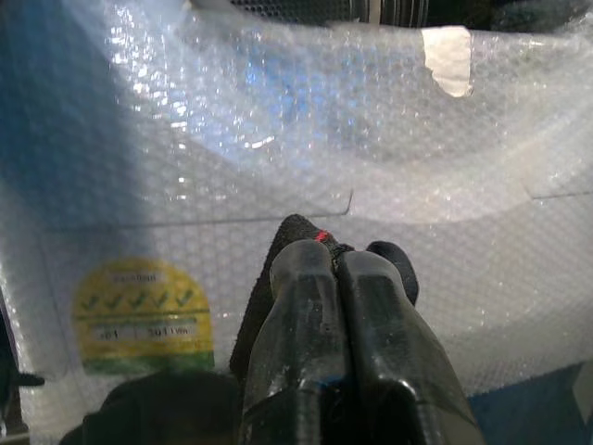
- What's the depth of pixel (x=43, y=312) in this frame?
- 8.0 in
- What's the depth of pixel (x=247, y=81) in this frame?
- 7.9 in
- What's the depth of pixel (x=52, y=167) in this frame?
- 7.2 in
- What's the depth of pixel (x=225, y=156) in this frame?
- 7.9 in
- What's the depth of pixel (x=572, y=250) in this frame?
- 11.5 in
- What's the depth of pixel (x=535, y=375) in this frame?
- 12.4 in
